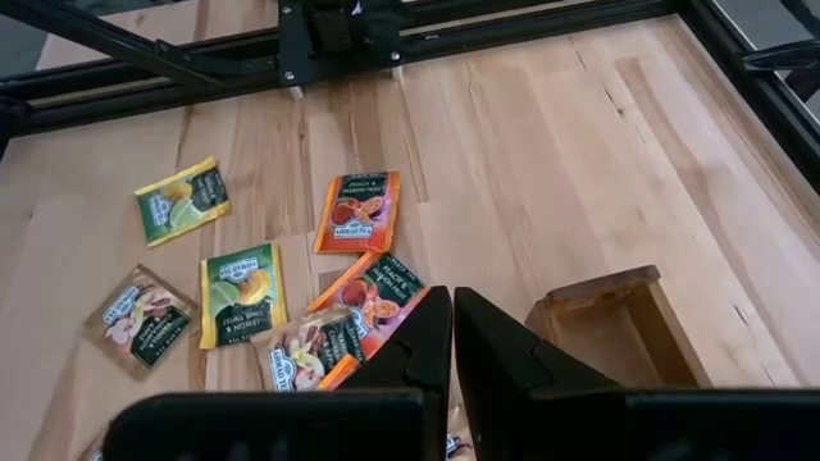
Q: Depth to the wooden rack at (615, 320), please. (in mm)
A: 291
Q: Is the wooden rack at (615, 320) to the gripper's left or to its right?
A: right
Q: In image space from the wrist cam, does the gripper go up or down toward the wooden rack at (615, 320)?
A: down
